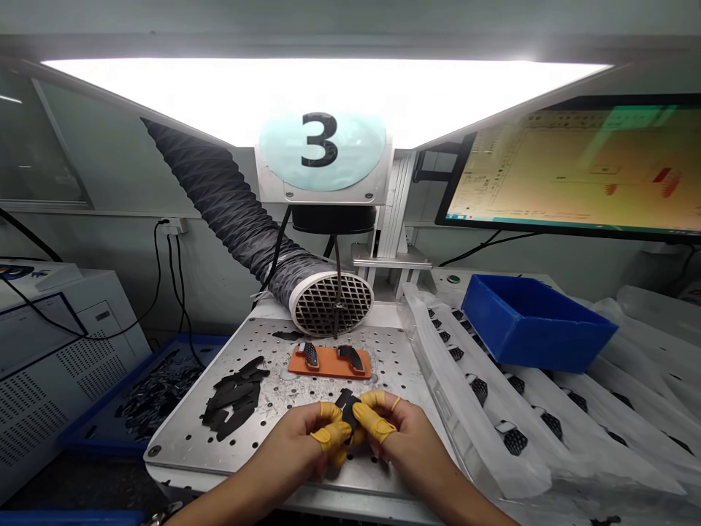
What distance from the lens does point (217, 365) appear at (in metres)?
0.338

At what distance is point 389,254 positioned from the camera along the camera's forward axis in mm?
551

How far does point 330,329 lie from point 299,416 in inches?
8.05

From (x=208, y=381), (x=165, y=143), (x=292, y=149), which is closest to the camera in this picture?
(x=292, y=149)

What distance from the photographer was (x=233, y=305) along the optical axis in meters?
1.253

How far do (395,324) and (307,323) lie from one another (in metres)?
0.197

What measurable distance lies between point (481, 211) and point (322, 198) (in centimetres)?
41.0

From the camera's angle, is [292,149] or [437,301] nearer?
[292,149]

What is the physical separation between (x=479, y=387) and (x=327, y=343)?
0.230 meters

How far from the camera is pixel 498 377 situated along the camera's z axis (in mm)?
336

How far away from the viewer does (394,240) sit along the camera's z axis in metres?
0.535

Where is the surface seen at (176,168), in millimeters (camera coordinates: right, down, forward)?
(-390, -281, 464)

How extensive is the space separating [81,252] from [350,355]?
147.0cm

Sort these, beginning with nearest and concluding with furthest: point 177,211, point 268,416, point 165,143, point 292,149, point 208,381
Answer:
point 292,149
point 268,416
point 208,381
point 165,143
point 177,211

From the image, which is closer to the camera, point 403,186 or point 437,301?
point 403,186

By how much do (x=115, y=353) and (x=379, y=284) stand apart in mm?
1076

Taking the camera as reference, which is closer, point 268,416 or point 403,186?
point 268,416

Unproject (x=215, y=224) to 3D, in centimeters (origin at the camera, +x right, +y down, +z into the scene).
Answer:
(-32.1, -12.1, 50.9)

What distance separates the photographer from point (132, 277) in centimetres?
92.0

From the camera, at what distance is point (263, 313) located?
1.651 ft

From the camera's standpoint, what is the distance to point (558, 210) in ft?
1.506

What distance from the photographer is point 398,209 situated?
0.492 m

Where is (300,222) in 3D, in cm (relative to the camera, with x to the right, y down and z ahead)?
(-5.3, -5.5, 23.3)
